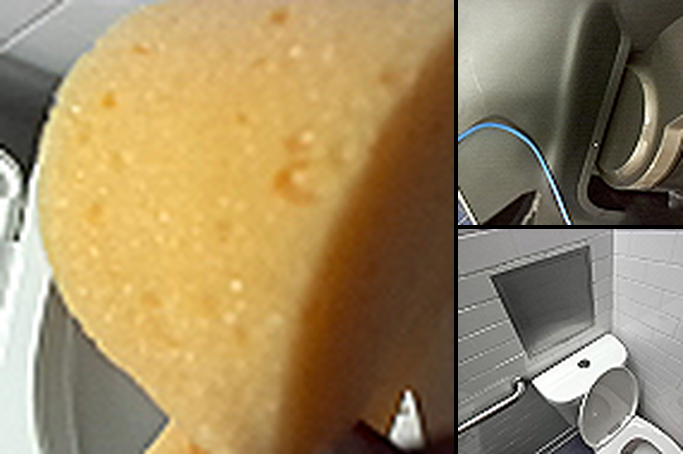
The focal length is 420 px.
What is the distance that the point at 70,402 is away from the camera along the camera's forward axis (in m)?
0.40

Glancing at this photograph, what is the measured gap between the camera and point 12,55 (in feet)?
1.44

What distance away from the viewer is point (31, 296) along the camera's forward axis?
15.57 inches

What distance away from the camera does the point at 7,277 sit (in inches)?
16.48

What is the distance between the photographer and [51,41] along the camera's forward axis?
1.303ft

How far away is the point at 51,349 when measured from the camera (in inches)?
15.46

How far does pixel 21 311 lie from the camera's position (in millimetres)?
398

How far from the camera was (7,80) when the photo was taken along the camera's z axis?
0.49 metres

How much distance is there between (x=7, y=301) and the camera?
1.356 ft
